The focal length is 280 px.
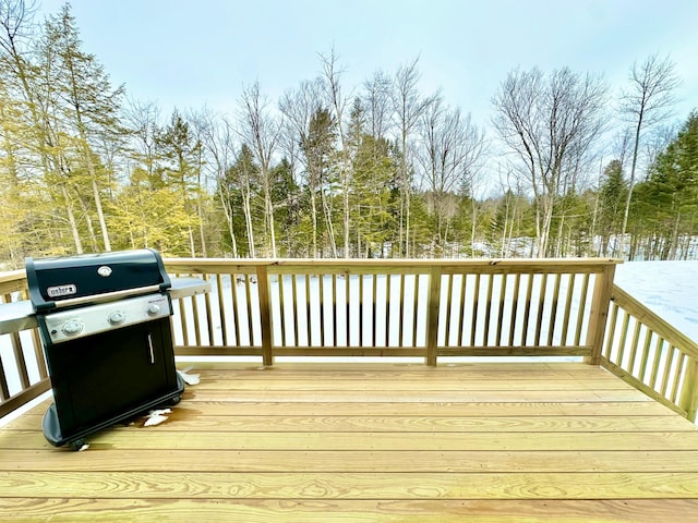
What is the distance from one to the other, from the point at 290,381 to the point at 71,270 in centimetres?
142

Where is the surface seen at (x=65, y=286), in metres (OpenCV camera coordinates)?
(-1.33, 0.12, 1.34)

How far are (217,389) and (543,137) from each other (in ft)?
39.6

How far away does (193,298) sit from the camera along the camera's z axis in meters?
2.04

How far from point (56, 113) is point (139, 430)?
9411 millimetres

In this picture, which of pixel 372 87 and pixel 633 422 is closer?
pixel 633 422

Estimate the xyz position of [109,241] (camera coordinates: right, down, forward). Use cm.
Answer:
(-745, -63, 882)

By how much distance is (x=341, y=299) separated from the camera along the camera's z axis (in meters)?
5.79

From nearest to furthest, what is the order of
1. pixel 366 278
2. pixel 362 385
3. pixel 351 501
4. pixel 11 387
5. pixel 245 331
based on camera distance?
pixel 351 501, pixel 362 385, pixel 11 387, pixel 245 331, pixel 366 278

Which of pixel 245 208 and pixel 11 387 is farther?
pixel 245 208

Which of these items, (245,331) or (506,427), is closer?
(506,427)

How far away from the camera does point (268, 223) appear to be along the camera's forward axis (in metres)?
11.1

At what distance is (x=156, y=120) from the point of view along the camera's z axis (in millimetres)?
9430

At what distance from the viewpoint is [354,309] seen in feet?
18.9

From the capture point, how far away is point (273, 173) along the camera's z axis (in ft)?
34.3

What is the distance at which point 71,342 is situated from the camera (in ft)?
4.48

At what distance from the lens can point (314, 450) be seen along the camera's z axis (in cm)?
140

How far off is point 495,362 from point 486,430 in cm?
97

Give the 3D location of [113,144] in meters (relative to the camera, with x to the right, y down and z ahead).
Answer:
(-6.78, -3.38, 8.17)

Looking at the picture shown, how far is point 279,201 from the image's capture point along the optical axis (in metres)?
11.5

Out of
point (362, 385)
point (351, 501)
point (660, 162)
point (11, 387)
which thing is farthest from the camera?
point (660, 162)

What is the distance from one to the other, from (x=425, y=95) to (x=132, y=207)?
10.3 metres

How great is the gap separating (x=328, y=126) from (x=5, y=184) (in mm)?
8328
